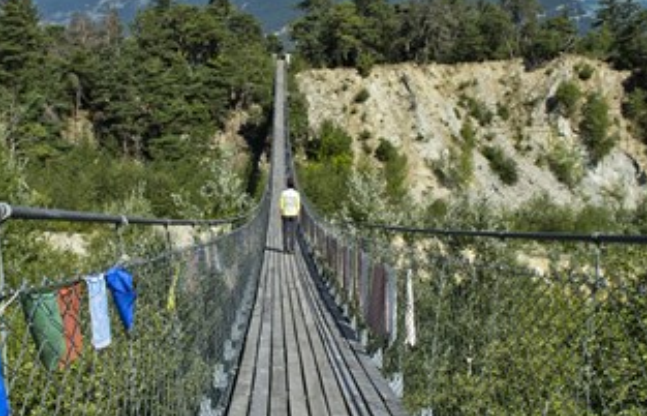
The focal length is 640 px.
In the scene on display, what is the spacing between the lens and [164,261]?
2903 millimetres

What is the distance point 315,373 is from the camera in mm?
5036

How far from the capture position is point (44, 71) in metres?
33.1

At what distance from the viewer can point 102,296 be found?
1820mm

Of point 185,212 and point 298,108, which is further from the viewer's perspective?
point 298,108

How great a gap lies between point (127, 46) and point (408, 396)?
3480cm

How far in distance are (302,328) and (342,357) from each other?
1.11 m

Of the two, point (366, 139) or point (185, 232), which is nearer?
point (185, 232)

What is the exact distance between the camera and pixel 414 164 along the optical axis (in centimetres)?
3910

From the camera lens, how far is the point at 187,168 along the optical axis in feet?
111

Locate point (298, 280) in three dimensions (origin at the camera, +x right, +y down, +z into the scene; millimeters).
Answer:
(-399, 1078, 9659)

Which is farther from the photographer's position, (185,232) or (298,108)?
(298,108)

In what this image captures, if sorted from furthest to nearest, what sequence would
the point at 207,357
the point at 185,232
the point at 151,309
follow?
the point at 185,232
the point at 207,357
the point at 151,309

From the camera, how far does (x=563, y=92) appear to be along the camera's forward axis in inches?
1570

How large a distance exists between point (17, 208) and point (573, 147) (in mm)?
41634

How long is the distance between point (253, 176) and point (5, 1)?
18850mm

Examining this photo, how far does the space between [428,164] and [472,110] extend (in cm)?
535

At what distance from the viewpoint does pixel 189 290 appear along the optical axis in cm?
369

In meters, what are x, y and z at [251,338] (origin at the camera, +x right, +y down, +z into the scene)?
(-0.70, 1.22, 6.06)

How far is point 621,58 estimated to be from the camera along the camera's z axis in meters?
41.3

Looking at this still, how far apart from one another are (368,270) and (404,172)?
32.9 meters

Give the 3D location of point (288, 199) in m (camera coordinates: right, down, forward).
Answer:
(-0.65, -0.16, 11.36)

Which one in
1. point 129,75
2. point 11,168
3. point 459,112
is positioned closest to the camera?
point 11,168
